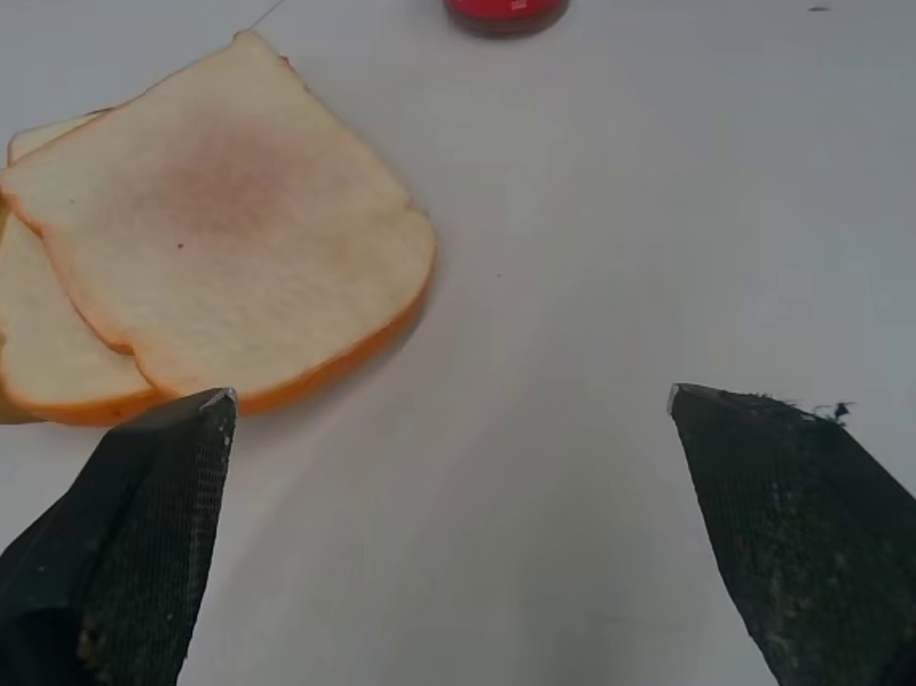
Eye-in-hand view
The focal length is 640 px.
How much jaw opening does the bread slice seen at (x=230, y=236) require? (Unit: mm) I'd estimate 102 mm.
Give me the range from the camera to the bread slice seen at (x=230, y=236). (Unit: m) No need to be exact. Somewhere near 0.19 m.
